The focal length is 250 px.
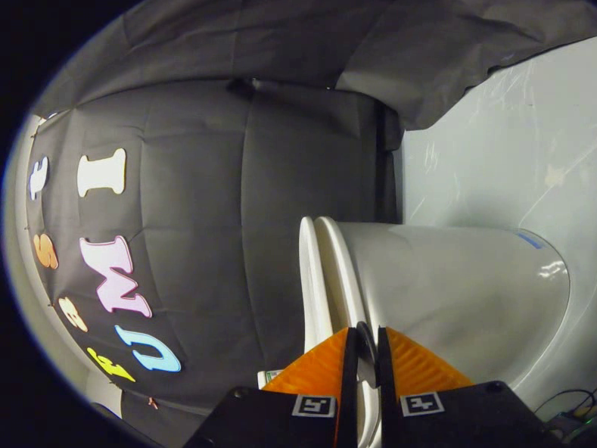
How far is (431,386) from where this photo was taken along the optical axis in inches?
2.49

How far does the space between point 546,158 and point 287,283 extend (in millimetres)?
728

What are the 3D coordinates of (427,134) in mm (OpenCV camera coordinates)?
(329, -284, 558)

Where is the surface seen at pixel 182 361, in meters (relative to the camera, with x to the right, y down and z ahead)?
(-0.546, 0.628, 0.808)

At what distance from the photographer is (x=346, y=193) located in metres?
0.690

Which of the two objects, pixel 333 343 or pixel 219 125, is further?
pixel 219 125

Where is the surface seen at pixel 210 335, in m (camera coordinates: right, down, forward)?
(-0.346, 0.440, 0.773)

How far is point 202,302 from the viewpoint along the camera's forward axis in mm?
736

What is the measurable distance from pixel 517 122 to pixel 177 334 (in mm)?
1180

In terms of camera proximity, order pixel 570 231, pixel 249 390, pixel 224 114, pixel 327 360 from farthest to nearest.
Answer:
pixel 224 114 → pixel 570 231 → pixel 327 360 → pixel 249 390

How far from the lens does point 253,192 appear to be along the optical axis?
66.8 cm

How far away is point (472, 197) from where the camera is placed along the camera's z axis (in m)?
0.400

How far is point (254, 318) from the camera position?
0.760 meters

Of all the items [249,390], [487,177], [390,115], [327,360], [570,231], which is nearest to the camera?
[249,390]

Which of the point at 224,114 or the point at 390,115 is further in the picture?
the point at 390,115

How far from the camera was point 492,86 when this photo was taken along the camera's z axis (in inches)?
11.49

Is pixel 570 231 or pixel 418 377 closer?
pixel 418 377

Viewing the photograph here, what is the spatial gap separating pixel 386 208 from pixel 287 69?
577 mm

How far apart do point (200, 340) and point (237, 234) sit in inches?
19.93

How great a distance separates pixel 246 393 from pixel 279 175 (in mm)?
636

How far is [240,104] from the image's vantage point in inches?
24.57

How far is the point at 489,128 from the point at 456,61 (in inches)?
7.74

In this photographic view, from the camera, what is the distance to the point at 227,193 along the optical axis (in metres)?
0.663
